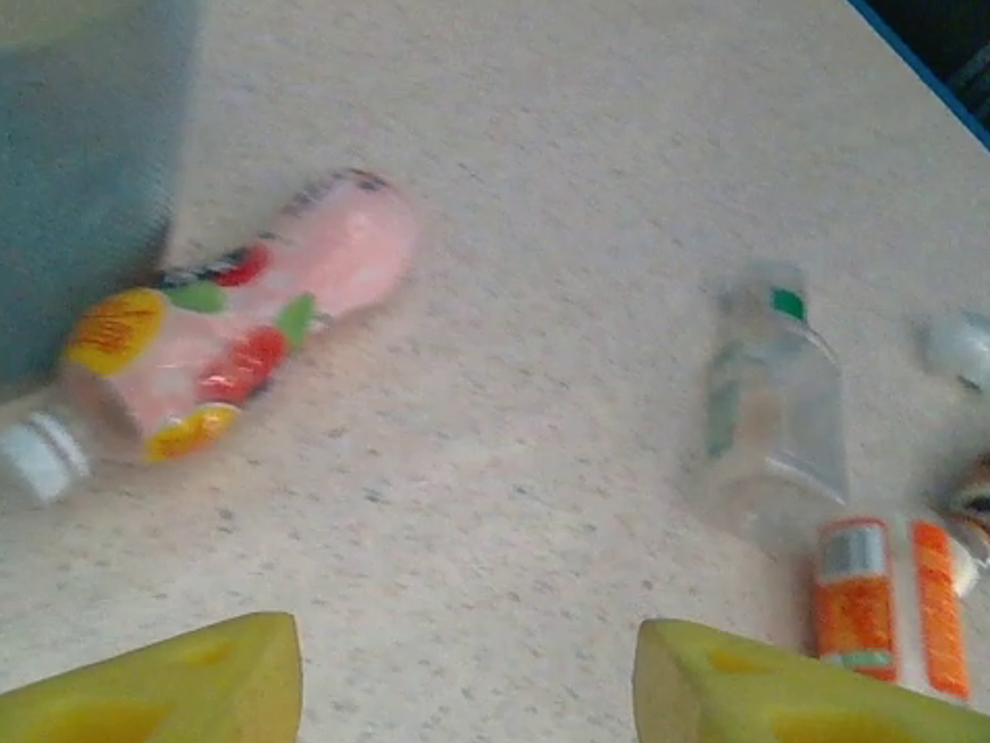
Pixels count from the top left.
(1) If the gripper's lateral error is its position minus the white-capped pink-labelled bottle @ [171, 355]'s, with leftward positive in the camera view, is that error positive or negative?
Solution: negative
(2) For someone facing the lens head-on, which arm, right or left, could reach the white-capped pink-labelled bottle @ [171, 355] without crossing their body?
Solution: right
